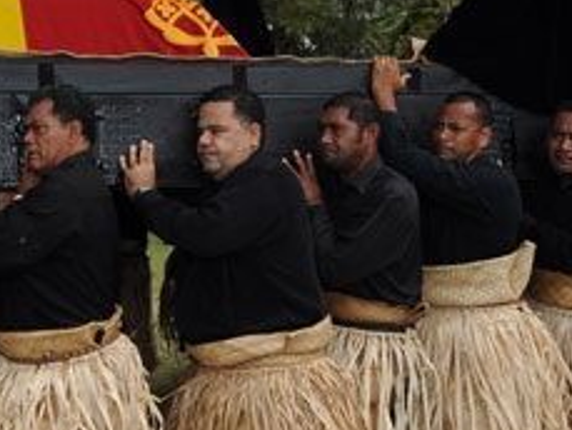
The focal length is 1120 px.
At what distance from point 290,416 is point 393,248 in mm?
621

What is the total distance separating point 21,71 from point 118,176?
1.38 ft

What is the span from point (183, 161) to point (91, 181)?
0.37 meters

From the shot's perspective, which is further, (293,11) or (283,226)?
(293,11)

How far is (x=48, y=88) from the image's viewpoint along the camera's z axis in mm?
3072

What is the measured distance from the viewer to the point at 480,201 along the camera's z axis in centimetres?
361

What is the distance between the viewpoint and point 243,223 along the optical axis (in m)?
3.17

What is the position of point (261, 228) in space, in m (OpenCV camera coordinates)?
(-0.07, 0.04, 3.21)

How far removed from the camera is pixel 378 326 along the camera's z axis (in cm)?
366

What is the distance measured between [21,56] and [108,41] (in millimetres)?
1254

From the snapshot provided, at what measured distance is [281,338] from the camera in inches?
130

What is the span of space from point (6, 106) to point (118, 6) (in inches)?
61.2

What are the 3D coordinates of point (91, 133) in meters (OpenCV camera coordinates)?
(-0.55, -0.23, 3.14)

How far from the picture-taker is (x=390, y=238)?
3.48m

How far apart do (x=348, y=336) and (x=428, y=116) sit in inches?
32.1

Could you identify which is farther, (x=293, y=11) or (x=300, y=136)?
(x=293, y=11)

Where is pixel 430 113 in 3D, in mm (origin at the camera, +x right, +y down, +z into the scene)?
(480, -340, 3912)

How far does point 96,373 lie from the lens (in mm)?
3174

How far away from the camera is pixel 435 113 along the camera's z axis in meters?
3.90

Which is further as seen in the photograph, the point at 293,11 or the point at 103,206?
the point at 293,11

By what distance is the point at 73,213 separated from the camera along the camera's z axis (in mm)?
3064
